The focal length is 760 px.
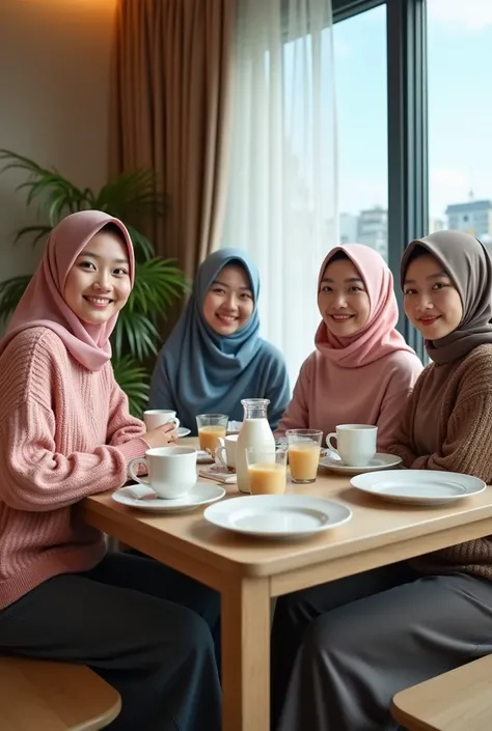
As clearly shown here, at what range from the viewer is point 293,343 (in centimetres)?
323

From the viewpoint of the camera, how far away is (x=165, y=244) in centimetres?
385

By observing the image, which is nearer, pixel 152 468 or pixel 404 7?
pixel 152 468

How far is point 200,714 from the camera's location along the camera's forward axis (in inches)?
57.1

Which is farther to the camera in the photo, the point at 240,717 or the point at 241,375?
the point at 241,375

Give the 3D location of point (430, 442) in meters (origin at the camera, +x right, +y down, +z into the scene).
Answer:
(0.44, 0.19, 1.83)

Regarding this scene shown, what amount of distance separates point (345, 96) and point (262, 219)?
0.61 meters

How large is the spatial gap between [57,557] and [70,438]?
25cm

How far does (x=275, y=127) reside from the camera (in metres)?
3.22

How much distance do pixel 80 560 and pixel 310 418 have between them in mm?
877

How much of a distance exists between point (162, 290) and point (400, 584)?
202 centimetres

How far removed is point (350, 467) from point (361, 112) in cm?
191

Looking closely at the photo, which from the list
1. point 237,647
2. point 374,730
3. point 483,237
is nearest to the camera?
point 237,647

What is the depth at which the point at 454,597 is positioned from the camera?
1.52m

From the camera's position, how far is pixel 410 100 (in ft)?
9.23

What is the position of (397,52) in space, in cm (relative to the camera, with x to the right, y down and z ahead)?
(56, -116, 282)

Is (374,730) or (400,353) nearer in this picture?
(374,730)

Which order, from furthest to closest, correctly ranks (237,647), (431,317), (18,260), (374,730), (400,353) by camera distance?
1. (18,260)
2. (400,353)
3. (431,317)
4. (374,730)
5. (237,647)

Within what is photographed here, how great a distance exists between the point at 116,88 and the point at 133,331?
1.44 m

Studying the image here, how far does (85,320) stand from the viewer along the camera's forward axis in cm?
182

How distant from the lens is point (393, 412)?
2012 mm

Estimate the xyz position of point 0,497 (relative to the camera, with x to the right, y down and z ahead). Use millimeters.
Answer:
(-504, 271, 1559)

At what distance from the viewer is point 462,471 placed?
160 centimetres
